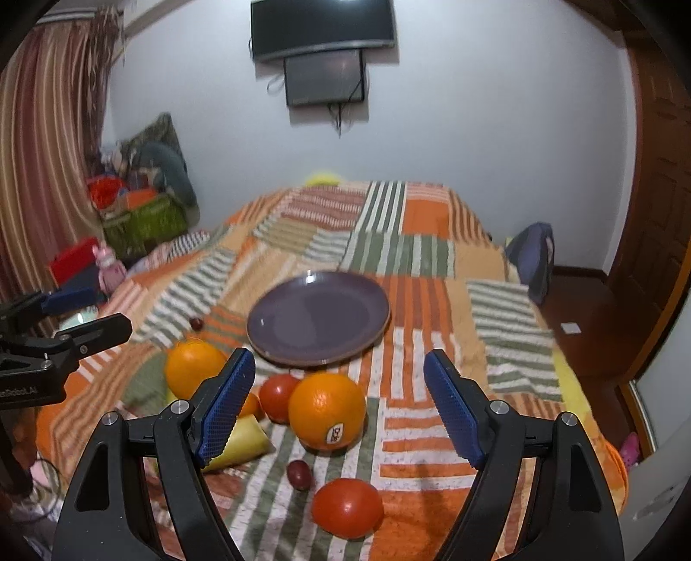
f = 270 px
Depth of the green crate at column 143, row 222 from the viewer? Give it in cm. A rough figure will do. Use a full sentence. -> The range from the camera to the green crate at column 143, row 222 is 120 centimetres.
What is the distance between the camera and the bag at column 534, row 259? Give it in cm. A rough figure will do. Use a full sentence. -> In this image, the depth of the bag at column 534, row 259 is roughly 112 centimetres.
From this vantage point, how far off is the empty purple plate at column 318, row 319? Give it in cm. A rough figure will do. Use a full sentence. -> The distance between the camera and the empty purple plate at column 318, row 319 comes out to 35 centimetres.
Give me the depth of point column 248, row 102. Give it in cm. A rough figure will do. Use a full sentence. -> The camera sees point column 248, row 102 at a depth of 116 centimetres.
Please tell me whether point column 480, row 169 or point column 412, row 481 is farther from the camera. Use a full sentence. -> Looking at point column 480, row 169 and point column 412, row 481, the one further back is point column 480, row 169.
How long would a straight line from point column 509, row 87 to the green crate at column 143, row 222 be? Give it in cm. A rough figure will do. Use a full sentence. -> The Euclidean distance from point column 509, row 87 to the green crate at column 143, row 222 measures 216 centimetres.
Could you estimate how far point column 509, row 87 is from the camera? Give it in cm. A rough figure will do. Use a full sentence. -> Looking through the camera, point column 509, row 87 is about 88 centimetres away.
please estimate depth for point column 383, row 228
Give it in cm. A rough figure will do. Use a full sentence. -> Measured from the camera, point column 383, row 228 is 58 centimetres away.
